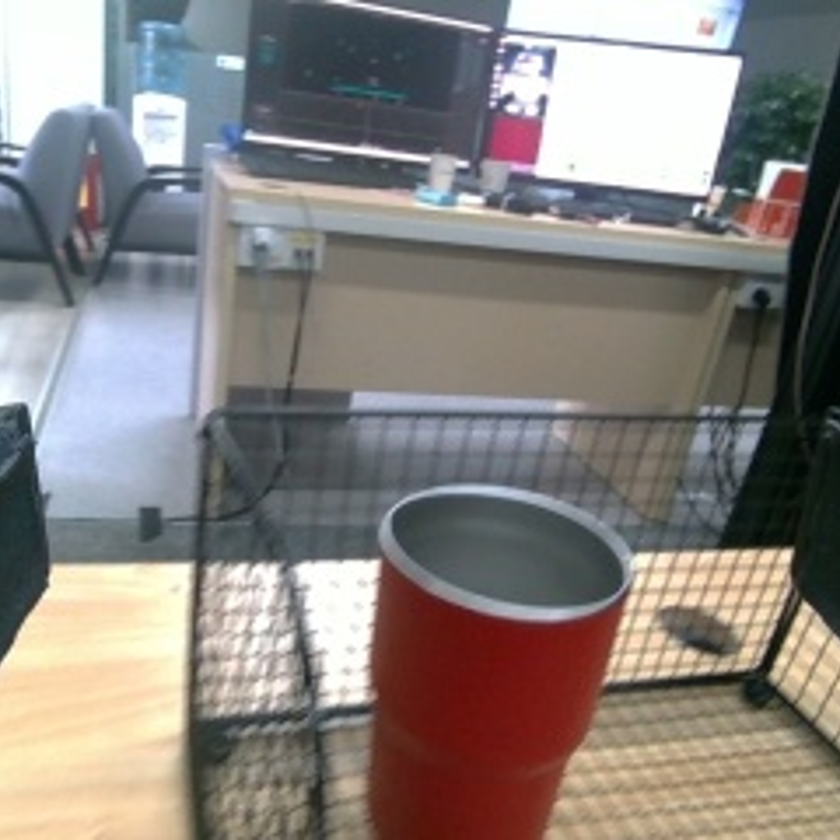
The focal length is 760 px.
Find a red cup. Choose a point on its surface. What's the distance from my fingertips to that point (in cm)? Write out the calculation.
Where the fingertips would meet: pixel (408, 463), depth ≈ 11.2 cm
Red cup: pixel (505, 568), depth ≈ 27.6 cm
Ahead = object depth - fingertip depth = 27.6 - 11.2 = 16.4 cm
Right of the fingertips ≈ 5.1 cm
Down from the fingertips ≈ 4.8 cm
Straight-line distance = √(ahead² + right² + down²) = √(16.4² + 5.1² + 4.8²) = 17.8 cm
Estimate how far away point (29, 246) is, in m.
3.092
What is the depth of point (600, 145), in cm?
196.2
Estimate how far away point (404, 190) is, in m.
1.790
